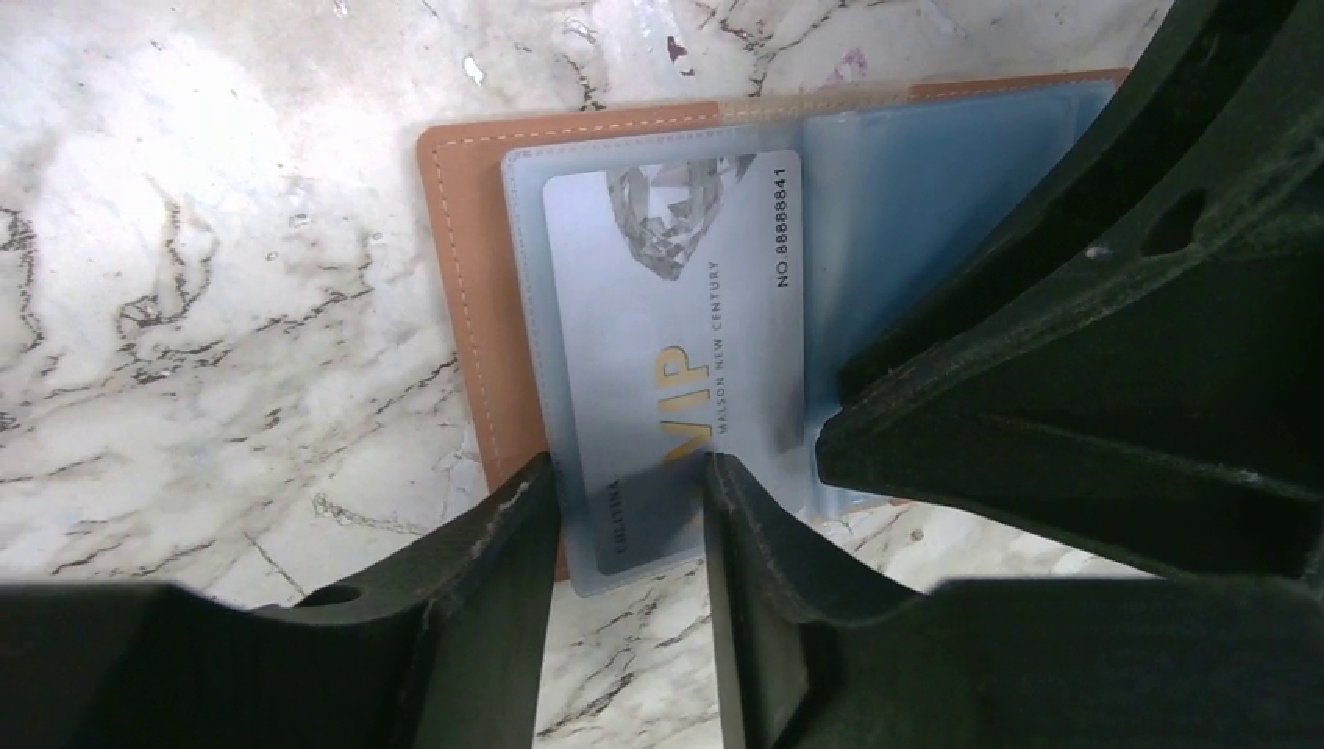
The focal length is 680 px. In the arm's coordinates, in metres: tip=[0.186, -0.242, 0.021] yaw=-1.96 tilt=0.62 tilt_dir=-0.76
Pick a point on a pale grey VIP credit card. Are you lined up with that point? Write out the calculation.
Pale grey VIP credit card: pixel (673, 234)
Where the gripper would land if lowered vertically: (635, 468)
Error right in the image ~ 0.007 m
Error up in the image ~ 0.051 m
Image right, in the arm's axes = (cos(yaw), sin(yaw)) = (cos(-1.96), sin(-1.96)) = (-0.379, -0.925)
Image up, in the arm's axes = (-sin(yaw), cos(yaw)) = (0.925, -0.379)
Move = error right * image right + error up * image up = 0.007 * (-0.379, -0.925) + 0.051 * (0.925, -0.379) = (0.045, -0.026) m
New position = tip + move = (0.186, -0.242) + (0.045, -0.026) = (0.231, -0.268) m
Distance to move = sqrt(0.045**2 + (-0.026)**2) = 0.052 m
Lined up (within 0.02 m)? 0.052 >= 0.02, so no
